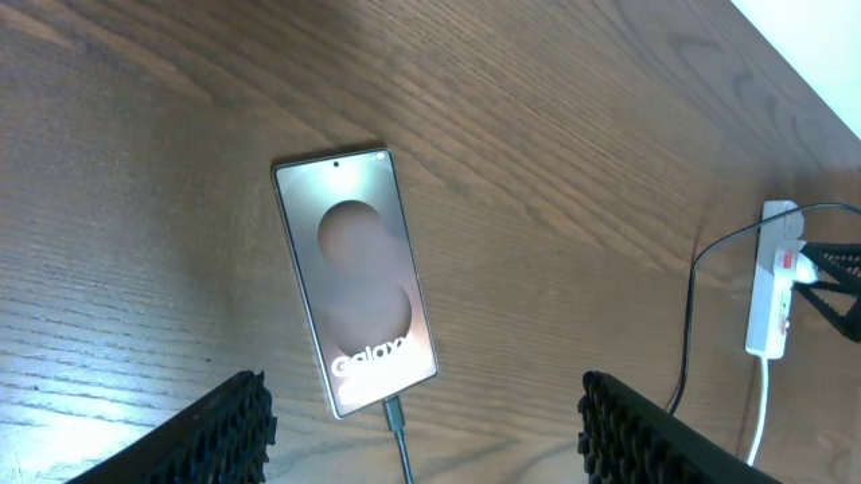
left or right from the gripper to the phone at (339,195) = left
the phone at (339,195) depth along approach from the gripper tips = 18.6 centimeters
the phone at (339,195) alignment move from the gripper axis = left: 5.8 centimeters, down: 2.1 centimeters
